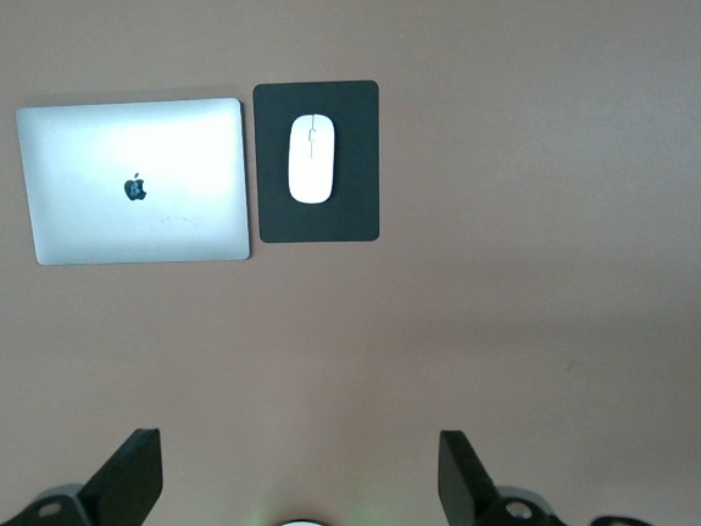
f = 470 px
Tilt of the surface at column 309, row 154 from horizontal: 2°
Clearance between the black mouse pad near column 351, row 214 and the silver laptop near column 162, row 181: 1.5cm
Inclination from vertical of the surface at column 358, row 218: 89°
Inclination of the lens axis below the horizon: 81°
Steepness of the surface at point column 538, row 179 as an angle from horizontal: 0°
